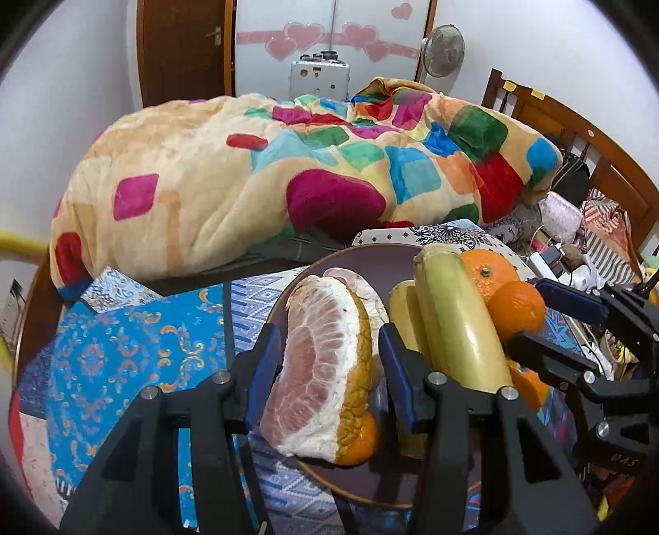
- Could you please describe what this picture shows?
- Black gripper jaws reach toward a brown plate holding peeled citrus, oranges and pale yellow-green pieces, set on patterned cloths on a bed with a colourful blanket behind.
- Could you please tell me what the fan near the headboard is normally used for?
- It is used to move air around and keep people cool.
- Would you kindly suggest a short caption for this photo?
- Gripper over a fruit plate on a bed
- distance from camera to the pomelo wedge located at x=325, y=365? (Unit: centimeters) Reply in plain English.
- 10.8 centimetres.
- Give an estimate of the distance between the colourful patchwork blanket located at x=287, y=165 and the dark brown plate located at x=330, y=257. (Unit: centimeters) Reply in plain English.
- Approximately 19.7 centimetres.
